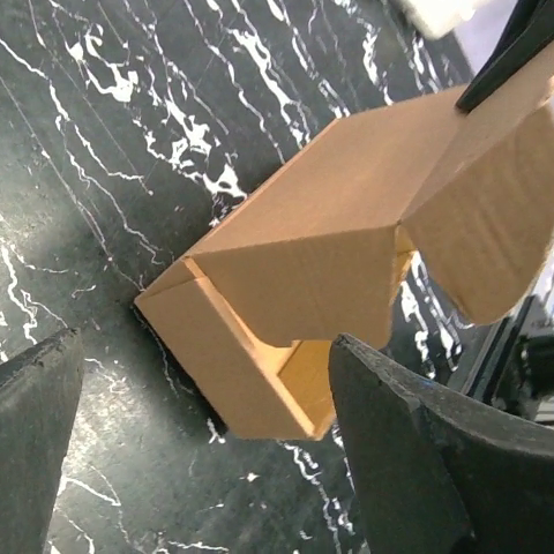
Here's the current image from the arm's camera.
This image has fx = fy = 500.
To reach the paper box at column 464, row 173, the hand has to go right.
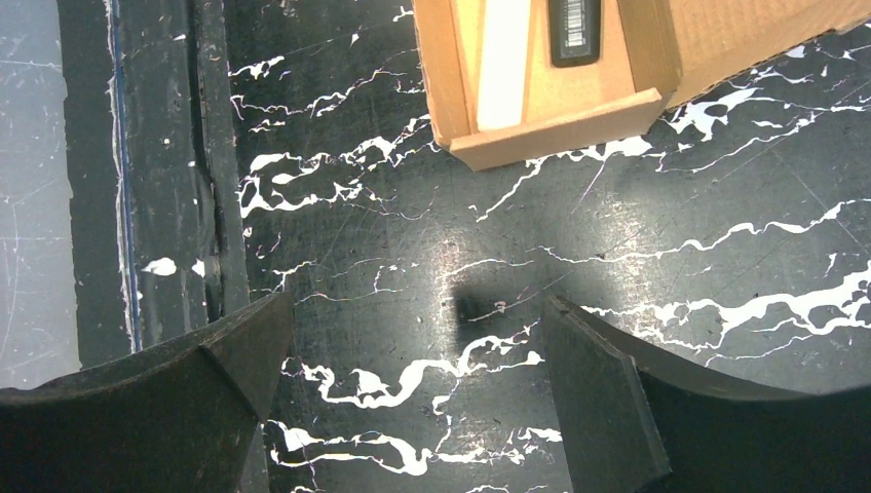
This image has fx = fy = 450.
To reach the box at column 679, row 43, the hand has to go right.
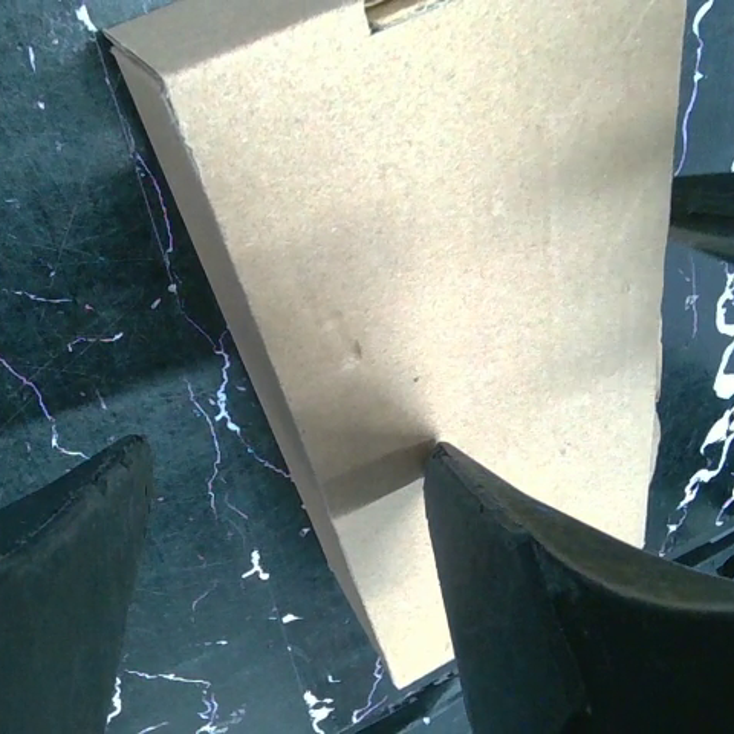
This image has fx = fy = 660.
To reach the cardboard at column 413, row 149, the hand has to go right.
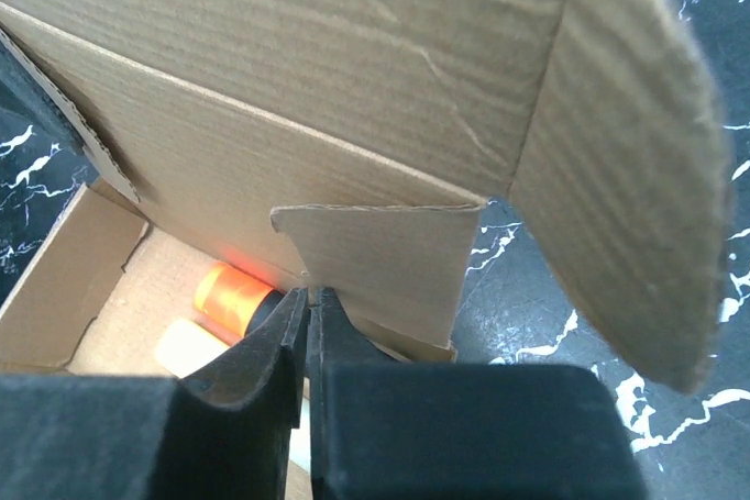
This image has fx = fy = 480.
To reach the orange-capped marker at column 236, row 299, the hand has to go left.
